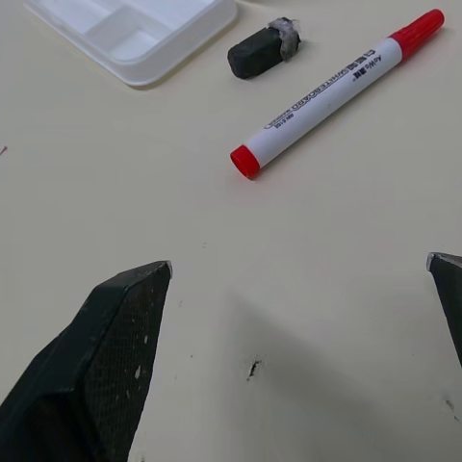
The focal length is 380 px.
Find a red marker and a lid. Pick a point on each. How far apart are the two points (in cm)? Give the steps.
Red marker: pixel (397, 48), depth ≈ 18.4 cm
Lid: pixel (138, 38), depth ≈ 24.4 cm
Difference across the image ≈ 15.1 cm
Depth difference = 24.4 − 18.4 = 6.0 cm
Distance = √(difference across the image² + depth difference²) = √(15.1² + 6.0²) = 16.2 cm
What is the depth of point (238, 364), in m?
0.131
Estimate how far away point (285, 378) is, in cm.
12.6
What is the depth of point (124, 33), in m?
0.247
